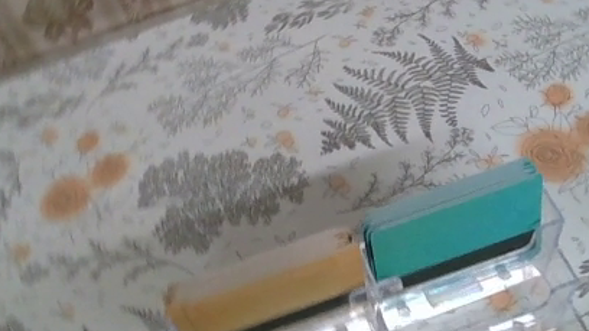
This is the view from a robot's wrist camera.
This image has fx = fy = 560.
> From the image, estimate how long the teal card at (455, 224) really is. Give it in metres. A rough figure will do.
Roughly 0.09m at its longest.
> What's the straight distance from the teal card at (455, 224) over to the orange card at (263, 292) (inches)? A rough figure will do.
Straight line: 4in.
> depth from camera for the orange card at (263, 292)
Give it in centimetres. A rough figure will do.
26cm from the camera.
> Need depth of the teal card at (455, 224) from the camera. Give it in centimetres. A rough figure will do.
Roughly 27cm.
